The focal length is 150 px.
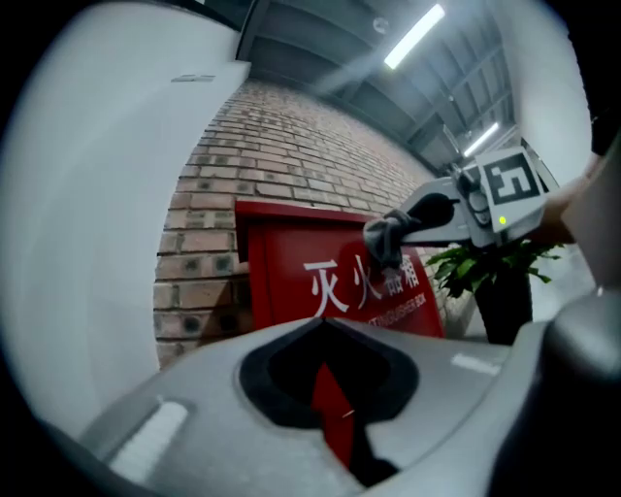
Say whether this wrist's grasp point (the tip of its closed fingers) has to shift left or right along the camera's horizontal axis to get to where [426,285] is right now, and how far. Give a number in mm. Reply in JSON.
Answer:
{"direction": "right", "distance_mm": 215}

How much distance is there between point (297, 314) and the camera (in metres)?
0.131

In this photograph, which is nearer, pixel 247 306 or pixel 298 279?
pixel 298 279

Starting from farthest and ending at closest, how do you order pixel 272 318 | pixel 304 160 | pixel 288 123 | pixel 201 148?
1. pixel 288 123
2. pixel 304 160
3. pixel 201 148
4. pixel 272 318

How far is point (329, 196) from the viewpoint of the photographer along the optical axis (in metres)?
0.540

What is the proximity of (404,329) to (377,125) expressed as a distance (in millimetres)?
2807

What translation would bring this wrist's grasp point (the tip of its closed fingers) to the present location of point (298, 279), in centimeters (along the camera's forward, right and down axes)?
(3.7, -2.6, -2.0)

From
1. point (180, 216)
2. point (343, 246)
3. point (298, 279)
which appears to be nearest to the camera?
point (298, 279)

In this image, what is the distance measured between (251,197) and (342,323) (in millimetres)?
411

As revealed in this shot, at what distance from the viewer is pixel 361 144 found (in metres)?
1.026

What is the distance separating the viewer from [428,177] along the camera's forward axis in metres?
1.933

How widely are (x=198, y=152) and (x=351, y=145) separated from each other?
3.109ft

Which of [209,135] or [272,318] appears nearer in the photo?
[272,318]

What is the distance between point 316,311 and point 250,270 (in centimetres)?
7.6

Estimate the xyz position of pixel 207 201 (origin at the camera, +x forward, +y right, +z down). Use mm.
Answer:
(328, -288, -120)

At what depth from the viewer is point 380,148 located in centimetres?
125.3

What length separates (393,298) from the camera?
19.4 cm

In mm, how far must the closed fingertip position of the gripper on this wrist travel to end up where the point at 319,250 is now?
79

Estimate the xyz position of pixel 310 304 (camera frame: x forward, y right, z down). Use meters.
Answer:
(0.140, -0.006, 0.058)

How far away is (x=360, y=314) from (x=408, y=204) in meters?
0.164

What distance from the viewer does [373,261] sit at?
20.5 cm

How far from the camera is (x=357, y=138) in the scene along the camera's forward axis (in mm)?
1070

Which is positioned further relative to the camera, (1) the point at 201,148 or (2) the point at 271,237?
(1) the point at 201,148

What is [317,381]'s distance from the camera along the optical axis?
0.356 feet

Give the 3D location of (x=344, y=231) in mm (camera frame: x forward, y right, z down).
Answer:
(205, 42, -21)

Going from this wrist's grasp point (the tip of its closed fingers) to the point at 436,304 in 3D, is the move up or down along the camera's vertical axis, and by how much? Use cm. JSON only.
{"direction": "down", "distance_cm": 6.8}

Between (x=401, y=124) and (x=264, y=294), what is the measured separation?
314.3 cm
